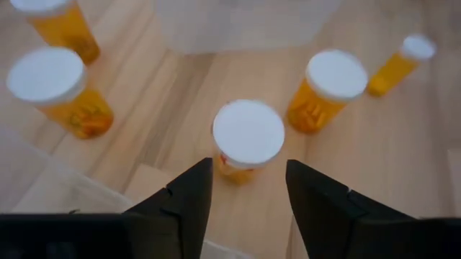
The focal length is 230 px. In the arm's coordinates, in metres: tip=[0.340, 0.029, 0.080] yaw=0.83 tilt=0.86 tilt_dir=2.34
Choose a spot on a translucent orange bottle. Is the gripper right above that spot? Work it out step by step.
Translucent orange bottle: at (47, 82)
Where the gripper would land: (237, 208)
Gap right in the picture ≈ -0.127 m
Gap up in the picture ≈ 0.062 m
Picture right, in the arm's axes = (cos(yaw), sin(yaw)) = (cos(0.83), sin(0.83)) = (0.675, 0.738)
Picture up, in the arm's axes = (-sin(yaw), cos(yaw)) = (-0.738, 0.675)
Move = gap right · picture right + gap up · picture up = -0.127 · (0.675, 0.738) + 0.062 · (-0.738, 0.675) = (-0.131, -0.052) m
New position = tip + move = (0.340, 0.029) + (-0.131, -0.052) = (0.209, -0.023) m
Length of the move = √((-0.131)² + (-0.052)²) = 0.141 m
Lined up (within 0.02 m)? 0.141 ≥ 0.02, so no
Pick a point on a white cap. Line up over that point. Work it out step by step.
White cap: at (248, 129)
Where the gripper would land: (237, 208)
Gap right in the picture ≈ 0.001 m
Gap up in the picture ≈ 0.032 m
Picture right, in the arm's axes = (cos(yaw), sin(yaw)) = (cos(0.83), sin(0.83)) = (0.675, 0.738)
Picture up, in the arm's axes = (-sin(yaw), cos(yaw)) = (-0.738, 0.675)
Move = gap right · picture right + gap up · picture up = 0.001 · (0.675, 0.738) + 0.032 · (-0.738, 0.675) = (-0.023, 0.022) m
New position = tip + move = (0.340, 0.029) + (-0.023, 0.022) = (0.317, 0.051) m
Length of the move = √((-0.023)² + 0.022²) = 0.032 m
Already lined up (within 0.02 m)? 0.032 ≥ 0.02, so no
